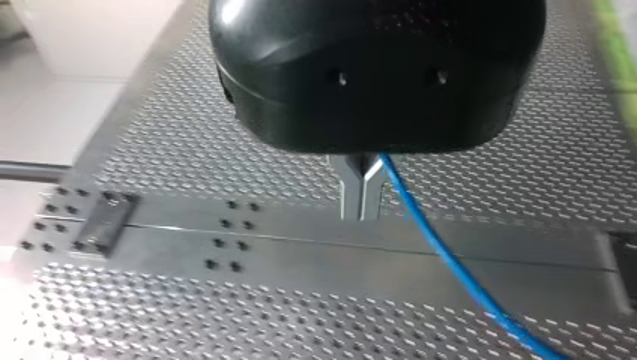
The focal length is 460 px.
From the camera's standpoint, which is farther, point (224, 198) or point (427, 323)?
point (224, 198)

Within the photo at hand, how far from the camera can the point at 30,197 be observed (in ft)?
5.06

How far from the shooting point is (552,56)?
2.506 ft

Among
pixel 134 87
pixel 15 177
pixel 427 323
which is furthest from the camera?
pixel 134 87

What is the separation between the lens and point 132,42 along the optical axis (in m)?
1.84

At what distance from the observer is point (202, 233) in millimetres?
565

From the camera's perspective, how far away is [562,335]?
451 mm

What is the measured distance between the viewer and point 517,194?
1.879 feet

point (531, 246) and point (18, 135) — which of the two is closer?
point (531, 246)

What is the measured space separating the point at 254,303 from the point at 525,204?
34.5 centimetres

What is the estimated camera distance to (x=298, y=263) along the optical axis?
0.53 metres

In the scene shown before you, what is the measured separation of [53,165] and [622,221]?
0.79 m

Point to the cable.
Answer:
(446, 257)

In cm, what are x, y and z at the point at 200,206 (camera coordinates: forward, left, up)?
(59.4, 16.0, -1.6)

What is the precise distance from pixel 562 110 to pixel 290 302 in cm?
48.8

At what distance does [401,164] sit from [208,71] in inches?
15.61

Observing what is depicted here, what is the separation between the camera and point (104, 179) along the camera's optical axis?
638 mm

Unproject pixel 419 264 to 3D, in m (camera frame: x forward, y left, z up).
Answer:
(0.514, -0.108, -0.080)
